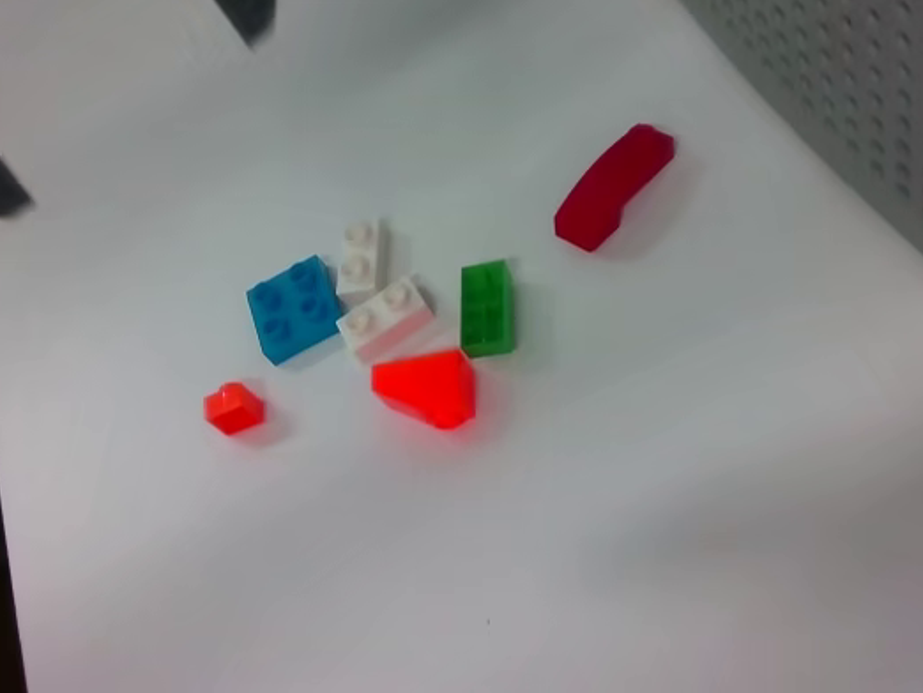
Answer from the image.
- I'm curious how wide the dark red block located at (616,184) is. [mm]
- I'd put it at 18 mm.
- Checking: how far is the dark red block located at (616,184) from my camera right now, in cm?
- Around 36.2 cm.
